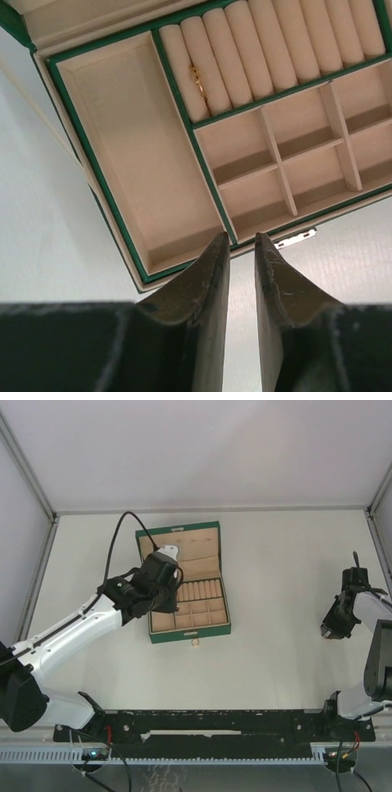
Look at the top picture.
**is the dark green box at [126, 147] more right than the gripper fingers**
No

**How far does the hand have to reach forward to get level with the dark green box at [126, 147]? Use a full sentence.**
The forward distance from the fingertips along the tool axis to the dark green box at [126, 147] is 0.100 metres.

